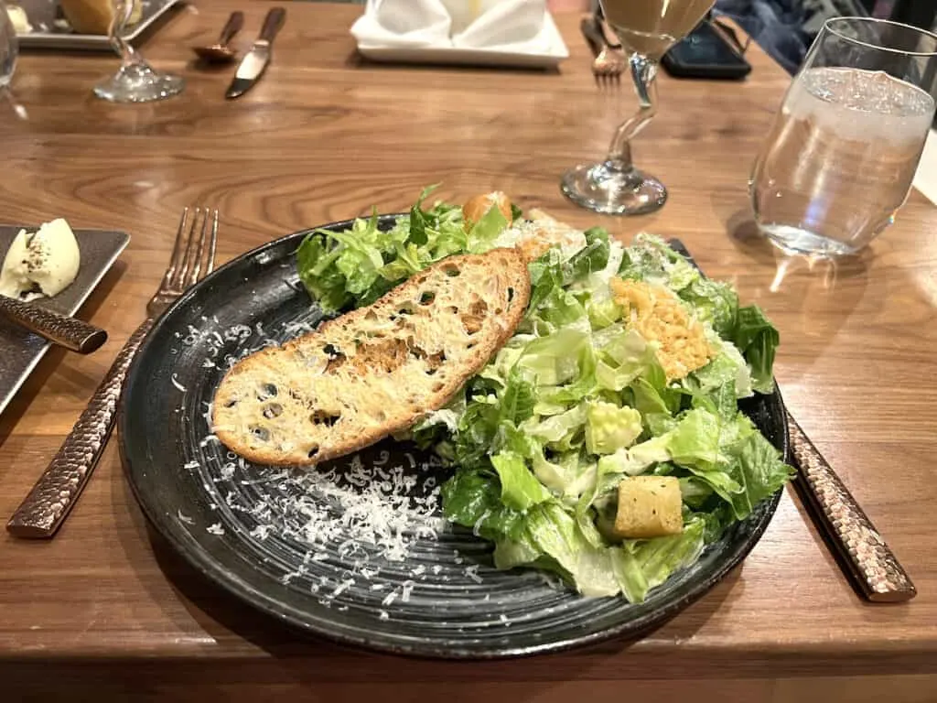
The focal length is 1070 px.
Query: Is the table knife @ (843, 514)'s width under 0.8 cm?
Options: Yes | No
Result: No
Query: Any idea how wide the green leafy greens @ (578, 398) is?
Options: 14.2 cm | 24.1 cm
Result: 14.2 cm
Query: Using depth, how far is the dark object on table @ (291, 506) from the table knife @ (843, 514)?
Options: 22.1 cm | 43.8 cm
Result: 22.1 cm
